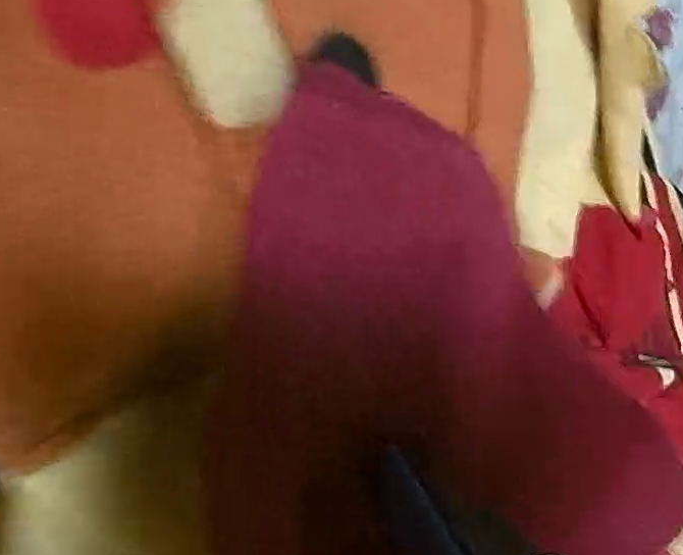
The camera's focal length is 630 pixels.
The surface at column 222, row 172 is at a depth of 11.0 cm.
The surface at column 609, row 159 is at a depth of 24.6 cm.
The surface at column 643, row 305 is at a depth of 24.6 cm.
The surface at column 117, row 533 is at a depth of 10.7 cm.
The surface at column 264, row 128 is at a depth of 11.4 cm.
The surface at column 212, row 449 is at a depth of 11.9 cm.
